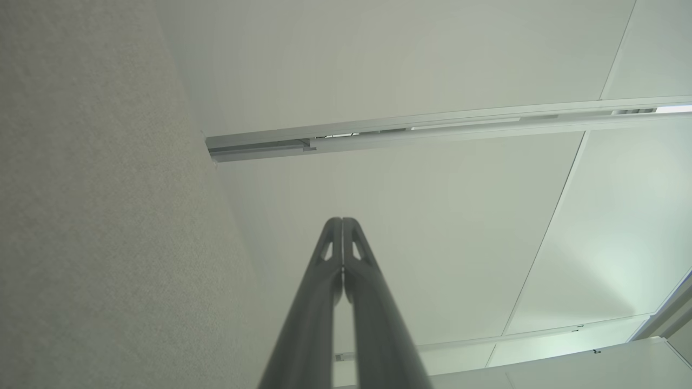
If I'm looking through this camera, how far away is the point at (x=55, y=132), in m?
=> 0.149
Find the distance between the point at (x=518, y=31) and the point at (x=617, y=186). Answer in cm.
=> 56.3
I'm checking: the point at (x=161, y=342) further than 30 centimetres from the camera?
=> No
